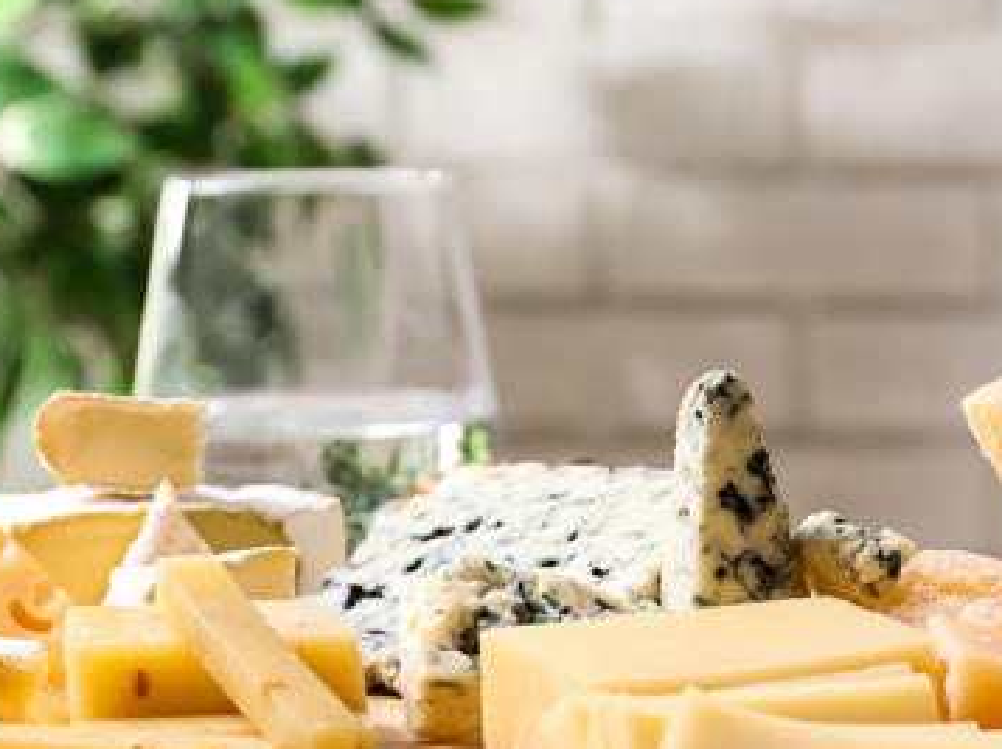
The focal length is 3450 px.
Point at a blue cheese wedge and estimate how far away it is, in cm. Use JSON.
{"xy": [506, 537], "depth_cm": 72.5}
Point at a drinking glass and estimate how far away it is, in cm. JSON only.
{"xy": [321, 329], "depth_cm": 81.8}
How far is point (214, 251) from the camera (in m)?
0.806
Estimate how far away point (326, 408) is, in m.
0.825
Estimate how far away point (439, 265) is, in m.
0.838
